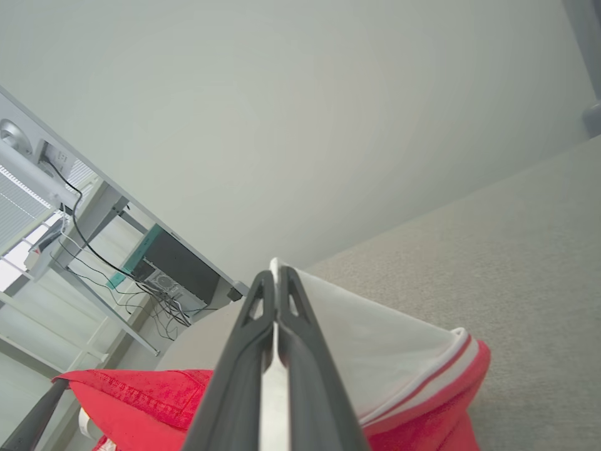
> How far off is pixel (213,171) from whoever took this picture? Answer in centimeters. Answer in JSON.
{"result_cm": 69.6}
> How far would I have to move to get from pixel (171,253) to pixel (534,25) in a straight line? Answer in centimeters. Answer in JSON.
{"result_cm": 129.7}
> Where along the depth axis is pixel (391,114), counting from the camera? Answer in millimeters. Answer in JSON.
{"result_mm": 572}
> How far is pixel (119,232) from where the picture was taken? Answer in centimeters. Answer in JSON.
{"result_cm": 177.8}
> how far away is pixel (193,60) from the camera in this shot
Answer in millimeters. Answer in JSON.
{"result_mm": 553}
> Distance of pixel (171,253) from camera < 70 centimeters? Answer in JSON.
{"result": false}
